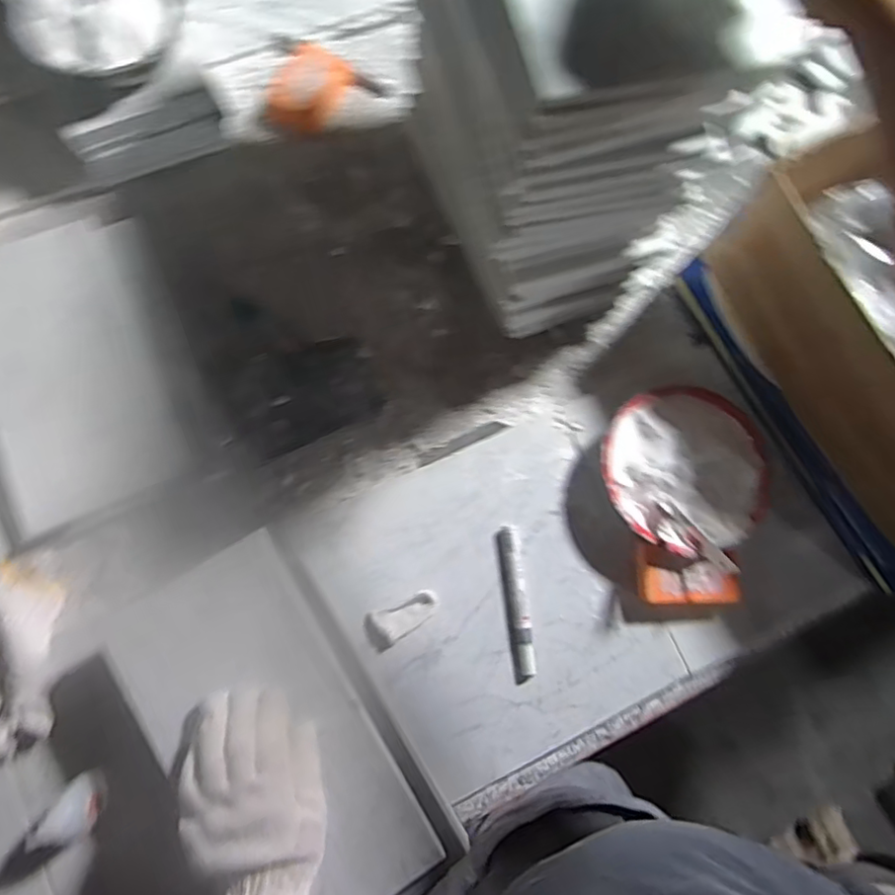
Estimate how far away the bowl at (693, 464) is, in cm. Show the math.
Opposite edges: (686, 388), (686, 559)
Physical size ≈ 17.2 cm
Size in pixels = 559 − 388 = 171 px
Focal length ≈ 600 px
Depth = focal length × physical size / size in pixels = 600 × 17.2 / 171 = 60.4 cm
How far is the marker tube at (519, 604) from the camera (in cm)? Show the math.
Opposite edges: (507, 525), (527, 681)
Physical size ≈ 15.7 cm
Size in pixels = √((527 − 507)² + (681 − 525)²) = 157 px
Depth = focal length × physical size / size in pixels = 600 × 15.7 / 157 = 60.0 cm
